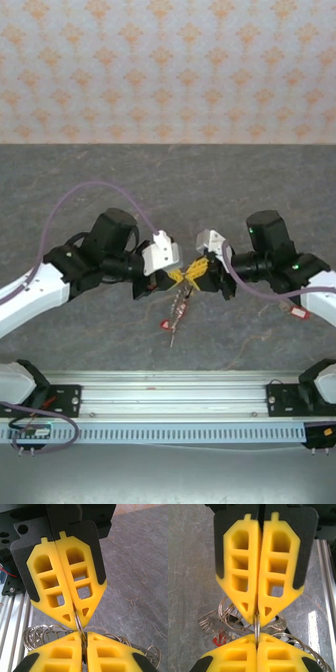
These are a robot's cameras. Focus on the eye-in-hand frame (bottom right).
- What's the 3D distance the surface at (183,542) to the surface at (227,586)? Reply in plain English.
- Straight-line distance, the surface at (183,542) to the surface at (227,586): 39.2 centimetres.
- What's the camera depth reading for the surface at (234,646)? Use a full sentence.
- The distance from the camera to the surface at (234,646) is 7.4 centimetres.
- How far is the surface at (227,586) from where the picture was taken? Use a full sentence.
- The picture puts the surface at (227,586) at a depth of 8.7 centimetres.
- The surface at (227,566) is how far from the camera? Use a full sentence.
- From the lens, the surface at (227,566) is about 8.4 centimetres away.
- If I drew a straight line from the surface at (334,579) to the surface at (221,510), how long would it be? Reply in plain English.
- Straight-line distance, the surface at (334,579) to the surface at (221,510): 34.1 centimetres.
